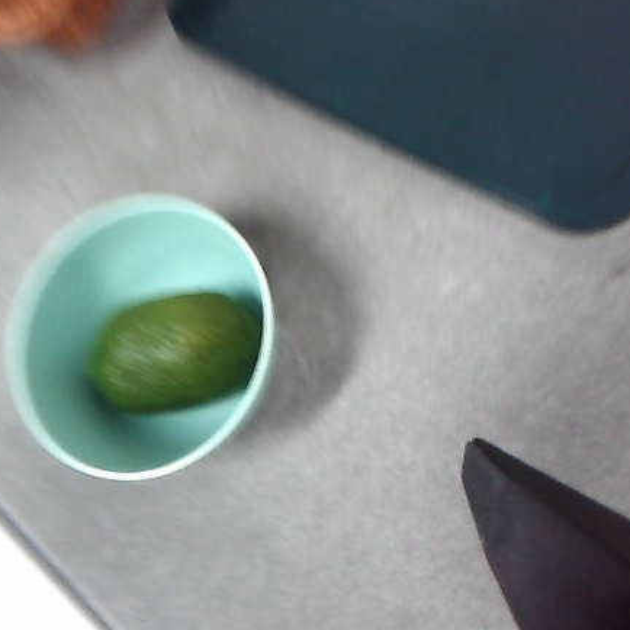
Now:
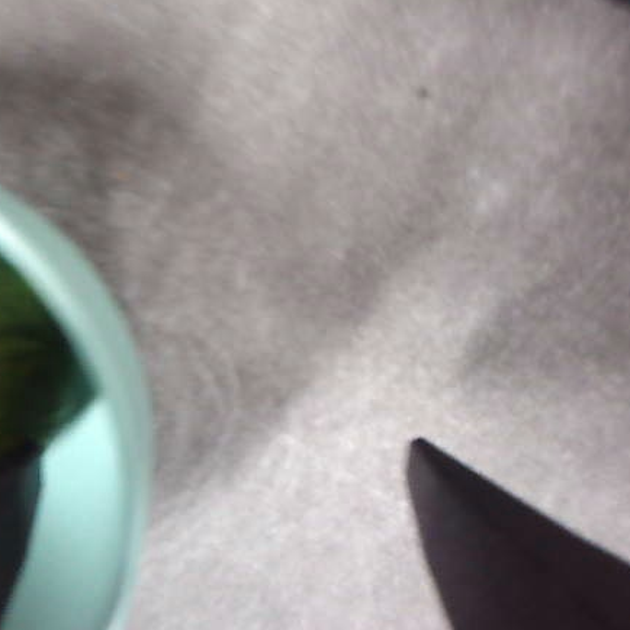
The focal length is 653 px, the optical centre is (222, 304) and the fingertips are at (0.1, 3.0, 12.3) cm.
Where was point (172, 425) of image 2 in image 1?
[281, 388]
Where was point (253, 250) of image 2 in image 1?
[334, 302]
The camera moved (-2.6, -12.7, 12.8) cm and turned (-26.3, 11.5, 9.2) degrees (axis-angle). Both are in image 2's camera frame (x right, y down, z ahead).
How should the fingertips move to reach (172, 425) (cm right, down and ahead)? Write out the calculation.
Same point in image 1: (281, 388)
Lens distortion: small
Without the rotation = (281, 388) rotated by (26.3, -11.5, -9.2) degrees = (135, 80)
Parallax in y = 80 − 425 = -345 px
Pixels from centre = 80 − 304 = -224 px
Depth = (focal length × move down − pixels from centre × move ahead) ÷ parallax = (653 × (-12.7) − (-224) × 12.8) ÷ (-345) = (-8293.1 − (-2867.2)) ÷ (-345) = -5425.9 ÷ (-345) = 15.7 cm
Right of the camera = (x − centre x) × depth ÷ focal length = (172 − 222) × 15.7 ÷ 653 = -1.2 cm
Down from the camera = (y − centre y) × depth ÷ focal length = (425 − 304) × 15.7 ÷ 653 = 2.9 cm
Offset = (right, down, depth) − fingertips = (-1.2, 2.9, 15.7) − (0.1, 3.0, 12.3) = (-1.3, -0.1, 3.4) cm
Between the fingers? no
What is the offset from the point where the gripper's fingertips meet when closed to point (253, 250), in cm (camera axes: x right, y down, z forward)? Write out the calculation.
Same point in image 1: (334, 302)
Lens distortion: small
Without the rotation = (334, 302) rotated by (26.3, -11.5, -9.2) degrees = (177, -28)
Parallax in y = -28 − 250 = -278 px
Pixels from centre = -28 − 304 = -332 px
Depth = (focal length × move down − pixels from centre × move ahead) ÷ parallax = (653 × (-12.7) − (-332) × 12.8) ÷ (-278) = (-8293.1 − (-4249.6)) ÷ (-278) = -4043.5 ÷ (-278) = 14.5 cm
Right of the camera = (x − centre x) × depth ÷ focal length = (253 − 222) × 14.5 ÷ 653 = 0.7 cm
Down from the camera = (y − centre y) × depth ÷ focal length = (250 − 304) × 14.5 ÷ 653 = -1.2 cm
Offset = (right, down, depth) − fingertips = (0.7, -1.2, 14.5) − (0.1, 3.0, 12.3) = (0.6, -4.2, 2.2) cm
Between the fingers? no
